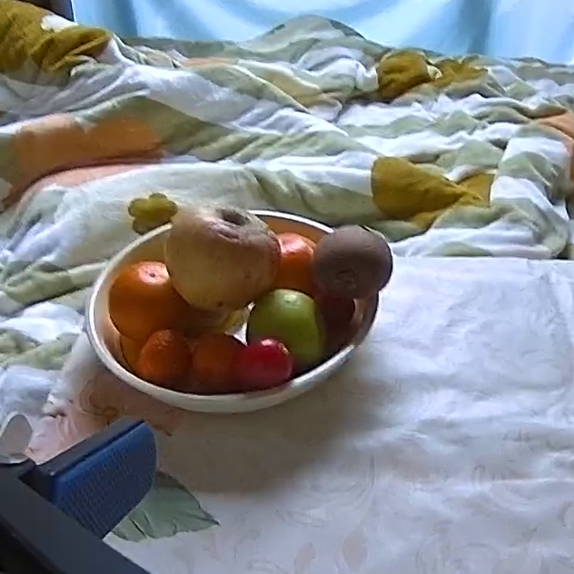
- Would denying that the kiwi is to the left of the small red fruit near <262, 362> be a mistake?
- No
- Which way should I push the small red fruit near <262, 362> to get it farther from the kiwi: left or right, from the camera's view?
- Left
